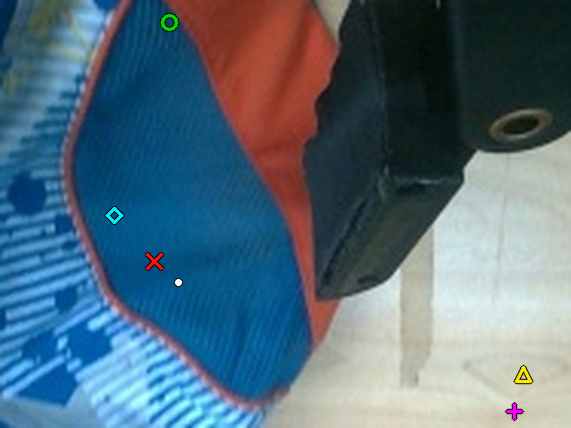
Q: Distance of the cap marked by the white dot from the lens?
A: About 17.6 cm
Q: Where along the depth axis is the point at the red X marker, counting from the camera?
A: About 17.6 cm
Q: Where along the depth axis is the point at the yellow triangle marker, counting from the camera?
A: About 21.7 cm
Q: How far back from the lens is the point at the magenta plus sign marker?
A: About 22.1 cm
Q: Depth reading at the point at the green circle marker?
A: About 16.2 cm
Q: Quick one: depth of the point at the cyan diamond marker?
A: About 17.6 cm
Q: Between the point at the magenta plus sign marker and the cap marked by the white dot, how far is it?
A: About 12.2 cm
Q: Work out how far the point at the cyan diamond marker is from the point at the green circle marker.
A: About 5.2 cm
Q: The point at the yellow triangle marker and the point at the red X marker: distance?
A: About 12.4 cm
